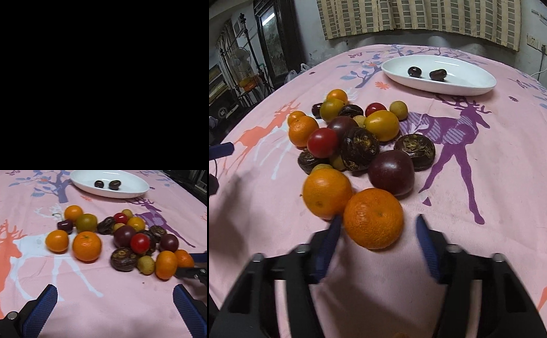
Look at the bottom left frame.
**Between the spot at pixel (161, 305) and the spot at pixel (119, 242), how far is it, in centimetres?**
11.5 cm

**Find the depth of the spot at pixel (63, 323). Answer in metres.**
Looks like 0.146 m.

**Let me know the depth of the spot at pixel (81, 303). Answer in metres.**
The depth is 0.167 m.

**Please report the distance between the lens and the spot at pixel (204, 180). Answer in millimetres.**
Maybe 1152 mm.

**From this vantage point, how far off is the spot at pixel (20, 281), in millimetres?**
Looks like 171 mm.

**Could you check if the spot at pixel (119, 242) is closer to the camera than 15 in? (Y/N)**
Y

